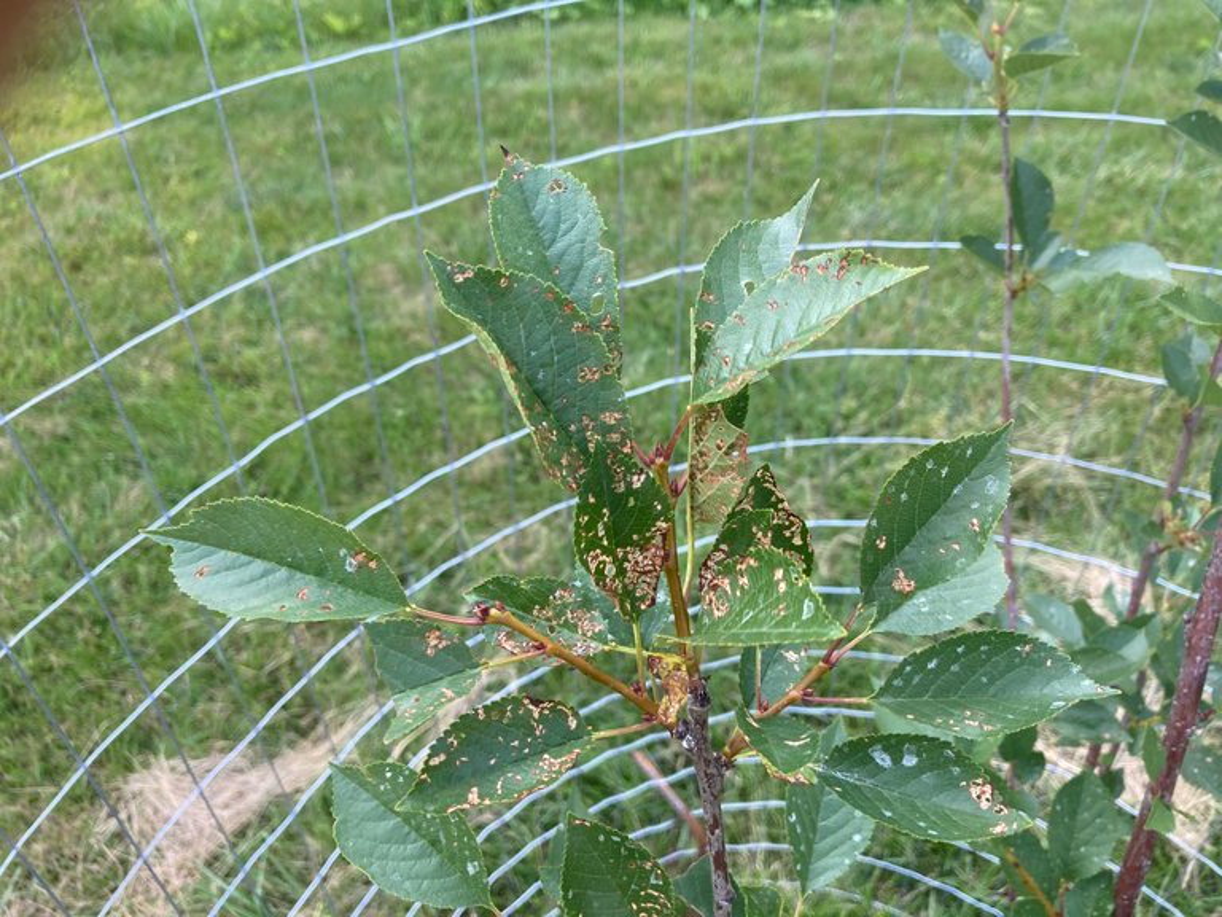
1. Width of the leaf with holes at 277,564 please. (Unit: metres)
0.032
2. I'm curious how long the leaf with holes at 277,564 is. (Unit: metres)
0.074
3. How far away does the leaf with holes at 277,564 sit from the point where this was shot in metres?
0.509
